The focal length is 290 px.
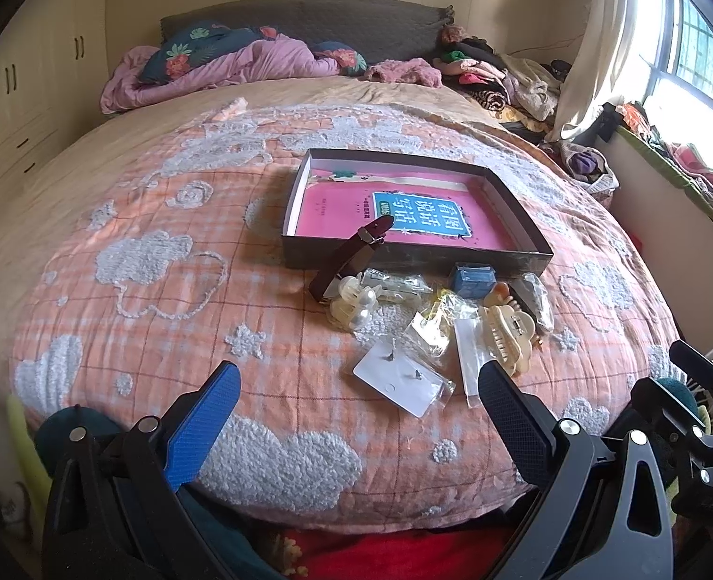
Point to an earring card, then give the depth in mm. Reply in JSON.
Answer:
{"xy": [397, 383], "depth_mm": 212}

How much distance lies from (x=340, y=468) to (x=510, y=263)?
0.26 m

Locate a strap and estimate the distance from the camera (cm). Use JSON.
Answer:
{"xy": [352, 258], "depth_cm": 23.3}

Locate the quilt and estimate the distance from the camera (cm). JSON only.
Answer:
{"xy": [168, 286], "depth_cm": 25.5}

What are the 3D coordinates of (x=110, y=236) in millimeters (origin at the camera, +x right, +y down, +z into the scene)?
(-348, -73, 295)

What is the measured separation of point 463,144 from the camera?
1.987ft

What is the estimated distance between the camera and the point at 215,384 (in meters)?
0.09

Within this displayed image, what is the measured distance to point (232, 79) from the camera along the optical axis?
1090mm

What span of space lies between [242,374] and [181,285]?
0.12 meters

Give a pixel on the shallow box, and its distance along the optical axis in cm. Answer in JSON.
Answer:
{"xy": [523, 220], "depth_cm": 33.9}

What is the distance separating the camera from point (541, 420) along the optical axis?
67mm

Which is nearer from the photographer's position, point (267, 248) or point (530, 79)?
point (267, 248)

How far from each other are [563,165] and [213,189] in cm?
166.0

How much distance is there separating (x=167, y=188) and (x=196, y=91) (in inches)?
47.97

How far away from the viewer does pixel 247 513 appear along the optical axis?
18.8 cm

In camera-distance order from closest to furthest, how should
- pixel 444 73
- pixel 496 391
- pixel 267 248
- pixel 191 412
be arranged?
pixel 191 412 < pixel 496 391 < pixel 267 248 < pixel 444 73

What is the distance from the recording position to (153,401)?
18.7 centimetres

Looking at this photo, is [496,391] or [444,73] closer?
[496,391]

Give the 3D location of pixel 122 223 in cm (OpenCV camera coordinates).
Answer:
(-34.2, -9.5, 31.4)

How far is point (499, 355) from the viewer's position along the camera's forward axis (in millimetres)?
223

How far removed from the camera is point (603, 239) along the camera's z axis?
15.24 inches
